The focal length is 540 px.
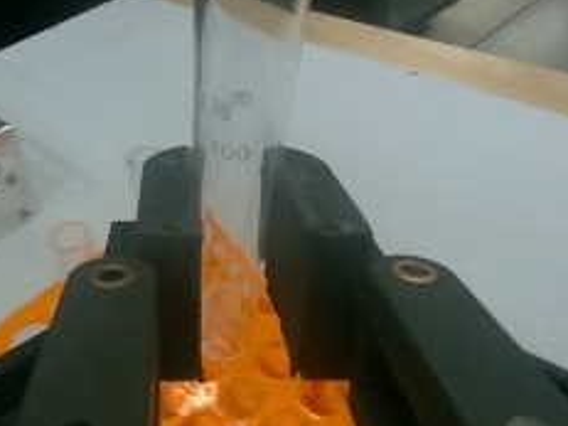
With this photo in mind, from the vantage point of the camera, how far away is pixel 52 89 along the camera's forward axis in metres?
0.49

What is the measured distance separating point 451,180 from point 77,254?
0.27 m

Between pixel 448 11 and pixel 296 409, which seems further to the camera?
pixel 448 11

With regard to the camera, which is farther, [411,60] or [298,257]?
[411,60]

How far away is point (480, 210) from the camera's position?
359mm

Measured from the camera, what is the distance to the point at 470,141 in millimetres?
413

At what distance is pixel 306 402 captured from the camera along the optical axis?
0.694 feet

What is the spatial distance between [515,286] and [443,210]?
0.216 ft

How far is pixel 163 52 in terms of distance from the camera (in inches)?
21.14

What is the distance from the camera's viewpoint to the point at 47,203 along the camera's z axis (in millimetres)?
369

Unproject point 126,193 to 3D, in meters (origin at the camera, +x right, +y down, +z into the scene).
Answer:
(-0.115, -0.014, 0.379)

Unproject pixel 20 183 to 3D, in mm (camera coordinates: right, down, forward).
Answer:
(-178, -20, 339)

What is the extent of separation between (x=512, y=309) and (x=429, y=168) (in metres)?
0.12

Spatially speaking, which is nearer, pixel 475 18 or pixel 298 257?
pixel 298 257

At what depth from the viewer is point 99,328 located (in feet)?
0.19

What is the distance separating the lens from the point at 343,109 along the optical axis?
44.9 centimetres

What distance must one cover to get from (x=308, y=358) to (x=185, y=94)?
42.0 centimetres

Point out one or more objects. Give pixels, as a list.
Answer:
- clear glass test tube (256, 40)
